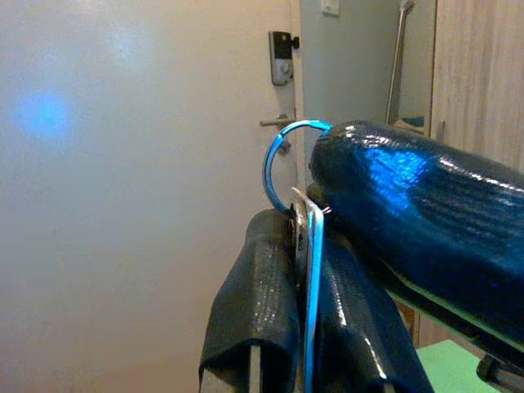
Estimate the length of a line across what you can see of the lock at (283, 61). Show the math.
Real size ≈ 14.0 cm
Opposite edges: (283, 32), (283, 85)
Size in the image = 85 − 32 = 53 px
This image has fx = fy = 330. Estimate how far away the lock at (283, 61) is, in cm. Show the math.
Distance = focal length × real size / size in the image = 330 × 14.0 / 53 = 87.2 cm
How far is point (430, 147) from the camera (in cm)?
6.8
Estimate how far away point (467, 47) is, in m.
0.797
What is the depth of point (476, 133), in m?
0.820
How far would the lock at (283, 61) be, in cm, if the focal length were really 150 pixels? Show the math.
Distance = focal length × real size / size in the image = 150 × 14.0 / 53 = 39.6 cm
